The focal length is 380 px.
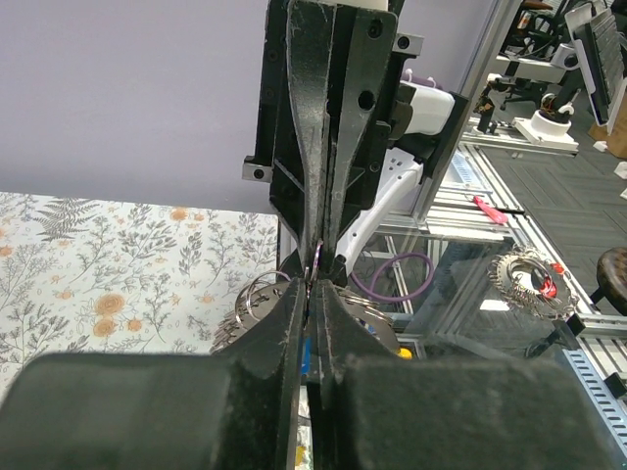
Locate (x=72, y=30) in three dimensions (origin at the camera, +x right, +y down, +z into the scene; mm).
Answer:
(-377, -324, 581)

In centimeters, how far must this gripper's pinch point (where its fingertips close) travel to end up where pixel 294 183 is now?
5.7

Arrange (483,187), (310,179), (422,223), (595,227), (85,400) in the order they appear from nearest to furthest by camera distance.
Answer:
(85,400), (310,179), (422,223), (483,187), (595,227)

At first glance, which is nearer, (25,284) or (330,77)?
(330,77)

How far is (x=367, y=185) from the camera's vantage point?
21.4cm

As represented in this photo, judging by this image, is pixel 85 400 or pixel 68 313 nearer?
pixel 85 400

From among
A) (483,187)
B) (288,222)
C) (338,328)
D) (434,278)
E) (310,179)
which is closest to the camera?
(338,328)

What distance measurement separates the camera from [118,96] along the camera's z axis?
65.0cm

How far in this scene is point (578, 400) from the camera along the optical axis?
0.106ft

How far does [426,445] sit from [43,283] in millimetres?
680

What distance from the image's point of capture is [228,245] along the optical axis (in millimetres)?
684

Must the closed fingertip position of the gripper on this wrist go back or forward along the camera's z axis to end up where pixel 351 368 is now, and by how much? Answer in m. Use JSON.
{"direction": "back", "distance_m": 0.115}

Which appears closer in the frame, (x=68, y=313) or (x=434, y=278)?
(x=68, y=313)

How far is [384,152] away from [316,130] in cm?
5.9

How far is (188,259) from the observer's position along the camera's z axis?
64.3cm

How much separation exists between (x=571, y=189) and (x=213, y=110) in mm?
3135

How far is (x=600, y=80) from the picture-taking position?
55.9 cm

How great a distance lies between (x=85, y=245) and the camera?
2.077 feet

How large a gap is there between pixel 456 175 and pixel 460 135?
41.9 centimetres

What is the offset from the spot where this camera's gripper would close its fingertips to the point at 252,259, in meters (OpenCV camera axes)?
(-0.107, 0.016, 0.517)

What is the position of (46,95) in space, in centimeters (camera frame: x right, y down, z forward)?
(-45.9, -24.7, 64.1)

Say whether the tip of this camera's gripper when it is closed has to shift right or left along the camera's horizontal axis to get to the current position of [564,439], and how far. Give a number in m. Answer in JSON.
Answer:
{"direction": "right", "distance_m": 0.023}

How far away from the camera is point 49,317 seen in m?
0.524

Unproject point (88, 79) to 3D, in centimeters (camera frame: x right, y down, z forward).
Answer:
(-38.0, -26.8, 62.9)

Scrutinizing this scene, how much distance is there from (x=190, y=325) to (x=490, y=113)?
3.587 feet

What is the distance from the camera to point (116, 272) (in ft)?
1.969

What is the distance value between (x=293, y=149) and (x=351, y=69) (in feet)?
0.158
